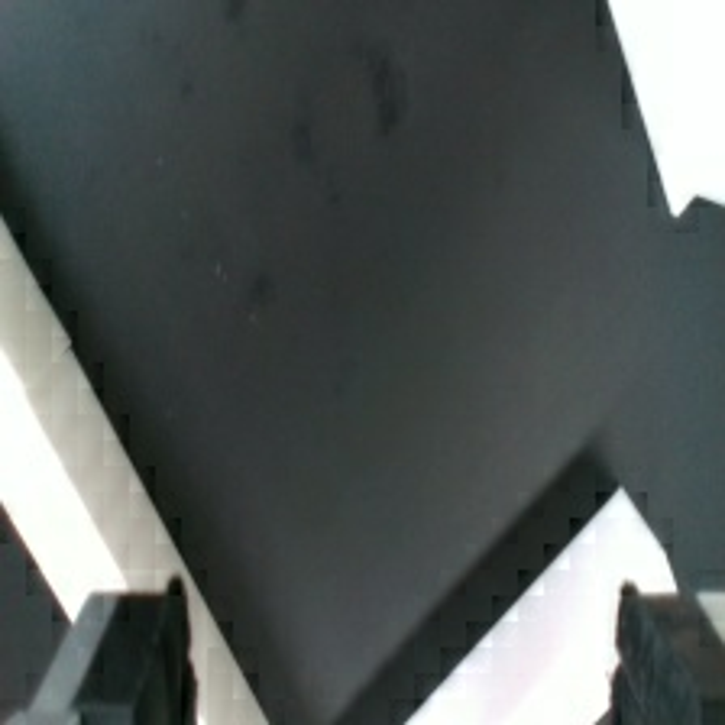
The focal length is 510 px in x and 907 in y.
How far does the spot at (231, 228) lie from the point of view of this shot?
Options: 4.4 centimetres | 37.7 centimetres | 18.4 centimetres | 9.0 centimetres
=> 18.4 centimetres
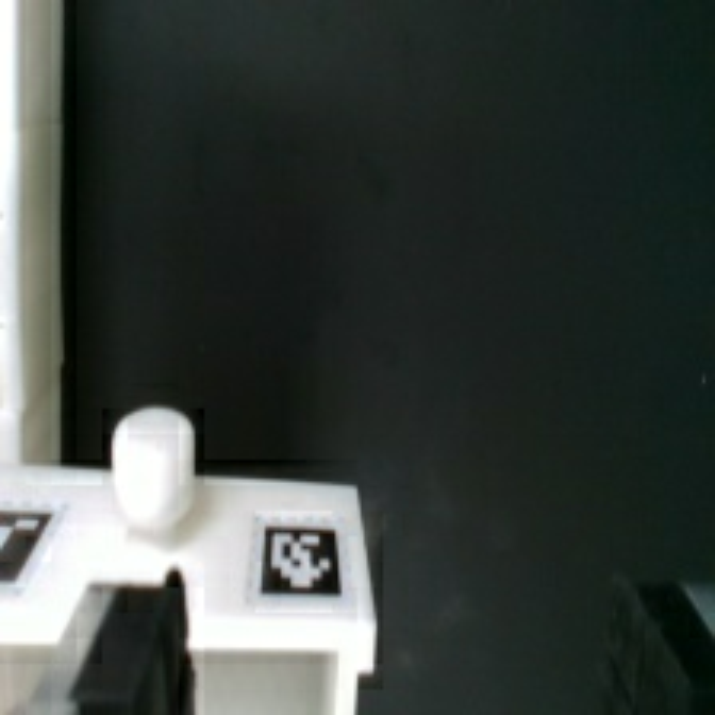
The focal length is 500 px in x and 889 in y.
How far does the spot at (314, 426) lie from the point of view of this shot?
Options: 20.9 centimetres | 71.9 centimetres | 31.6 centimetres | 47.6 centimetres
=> 20.9 centimetres
